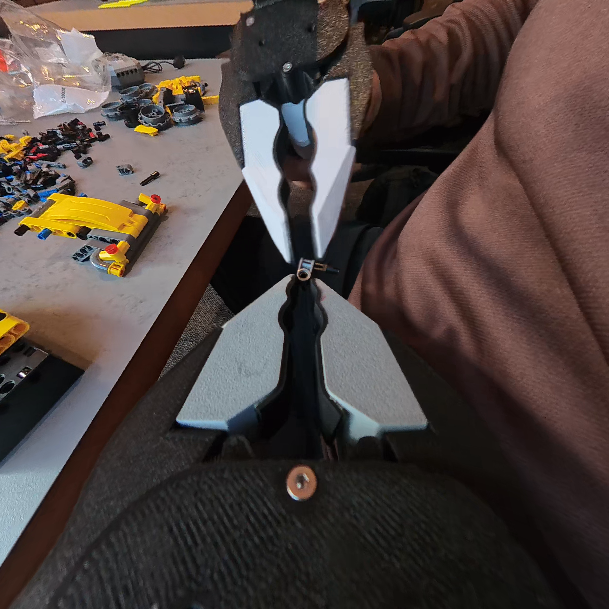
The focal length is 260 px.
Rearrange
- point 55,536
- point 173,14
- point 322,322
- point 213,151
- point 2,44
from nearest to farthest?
point 322,322
point 55,536
point 213,151
point 2,44
point 173,14

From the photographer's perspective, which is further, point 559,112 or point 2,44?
point 2,44

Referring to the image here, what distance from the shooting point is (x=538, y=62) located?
112mm

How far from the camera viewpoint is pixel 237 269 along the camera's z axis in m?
0.27

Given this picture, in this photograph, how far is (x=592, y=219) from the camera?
0.08m

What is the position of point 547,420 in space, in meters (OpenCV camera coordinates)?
(0.074, 0.035, 0.078)

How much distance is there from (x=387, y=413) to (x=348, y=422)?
0.01m

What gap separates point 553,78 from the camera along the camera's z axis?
0.10 m

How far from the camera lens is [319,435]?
204 mm

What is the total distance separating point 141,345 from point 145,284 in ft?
0.17

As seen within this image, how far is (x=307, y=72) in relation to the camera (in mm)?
150

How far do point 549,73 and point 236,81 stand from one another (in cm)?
15.9

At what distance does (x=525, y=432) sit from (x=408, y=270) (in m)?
0.09

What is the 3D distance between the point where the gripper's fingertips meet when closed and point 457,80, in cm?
28.1

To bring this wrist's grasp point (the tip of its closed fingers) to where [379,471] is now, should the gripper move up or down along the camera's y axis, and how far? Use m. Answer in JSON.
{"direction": "down", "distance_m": 0.049}

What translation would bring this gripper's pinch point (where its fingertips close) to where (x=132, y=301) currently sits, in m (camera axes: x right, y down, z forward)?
(-0.122, 0.013, 0.030)

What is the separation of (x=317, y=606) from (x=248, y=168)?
17.4 cm

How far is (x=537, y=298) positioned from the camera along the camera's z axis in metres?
0.09

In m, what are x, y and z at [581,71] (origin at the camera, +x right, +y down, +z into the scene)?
(0.105, -0.088, 0.097)

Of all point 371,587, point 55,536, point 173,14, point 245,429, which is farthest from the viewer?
point 173,14

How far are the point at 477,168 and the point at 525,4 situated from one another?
0.821 ft

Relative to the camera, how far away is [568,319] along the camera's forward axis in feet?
0.27

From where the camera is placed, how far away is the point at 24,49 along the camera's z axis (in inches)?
15.95

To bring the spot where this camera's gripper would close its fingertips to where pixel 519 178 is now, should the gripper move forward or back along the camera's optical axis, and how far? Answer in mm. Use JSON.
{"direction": "back", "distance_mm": 38}

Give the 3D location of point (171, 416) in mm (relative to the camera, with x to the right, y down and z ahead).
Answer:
(-34, 29, 66)

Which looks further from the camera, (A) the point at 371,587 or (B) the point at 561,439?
(B) the point at 561,439

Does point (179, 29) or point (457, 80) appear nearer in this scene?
point (457, 80)
